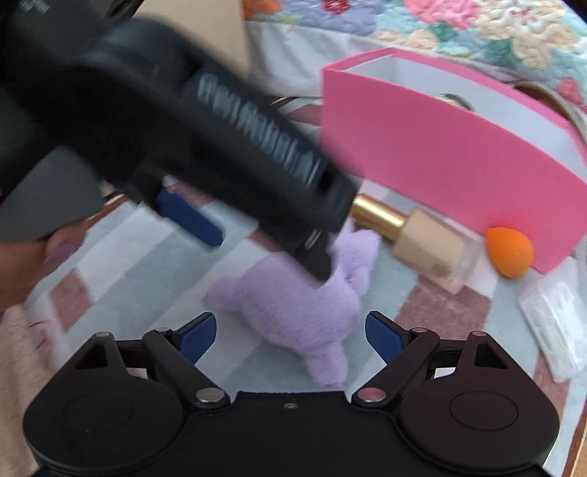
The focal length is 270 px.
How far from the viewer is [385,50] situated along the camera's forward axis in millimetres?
278

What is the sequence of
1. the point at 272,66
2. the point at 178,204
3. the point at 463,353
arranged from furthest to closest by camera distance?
the point at 272,66 → the point at 178,204 → the point at 463,353

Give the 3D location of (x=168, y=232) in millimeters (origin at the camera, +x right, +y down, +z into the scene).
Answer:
(-114, -20, 238)

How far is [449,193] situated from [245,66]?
35.1 cm

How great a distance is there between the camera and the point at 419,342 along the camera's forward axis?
0.264 ft

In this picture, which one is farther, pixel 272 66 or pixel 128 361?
pixel 272 66

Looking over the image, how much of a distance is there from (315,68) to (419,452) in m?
0.479

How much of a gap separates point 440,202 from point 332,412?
23.2 centimetres

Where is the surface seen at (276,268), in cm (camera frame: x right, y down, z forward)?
(-0.9, 0.8, 16.4)

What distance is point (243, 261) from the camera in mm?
213

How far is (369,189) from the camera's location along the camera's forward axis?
258 mm

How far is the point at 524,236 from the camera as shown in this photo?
0.171 meters

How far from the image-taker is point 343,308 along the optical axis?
0.151 meters

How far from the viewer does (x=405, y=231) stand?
186 mm

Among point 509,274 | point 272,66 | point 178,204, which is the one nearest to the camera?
point 178,204

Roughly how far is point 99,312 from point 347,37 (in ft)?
1.606

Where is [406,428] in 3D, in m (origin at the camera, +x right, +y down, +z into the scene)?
(0.024, 0.036, 0.044)

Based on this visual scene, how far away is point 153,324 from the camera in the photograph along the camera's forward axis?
18.1 centimetres

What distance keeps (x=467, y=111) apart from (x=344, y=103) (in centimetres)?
11.0

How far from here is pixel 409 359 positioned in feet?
0.235

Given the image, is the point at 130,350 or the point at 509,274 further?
the point at 509,274

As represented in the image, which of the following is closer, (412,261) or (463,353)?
(463,353)

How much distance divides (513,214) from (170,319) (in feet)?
0.957
